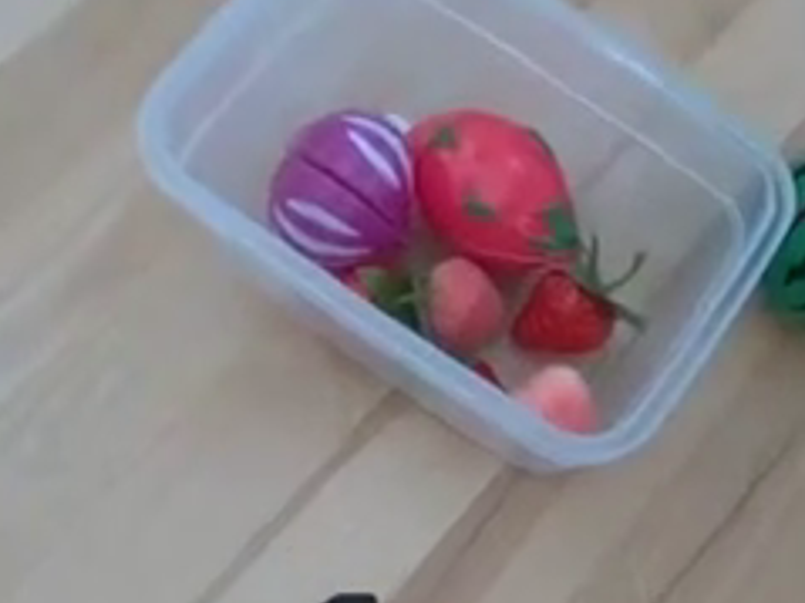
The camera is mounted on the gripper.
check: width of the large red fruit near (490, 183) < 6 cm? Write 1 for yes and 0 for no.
1
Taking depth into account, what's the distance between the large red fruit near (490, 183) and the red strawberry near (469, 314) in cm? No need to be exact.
4 cm
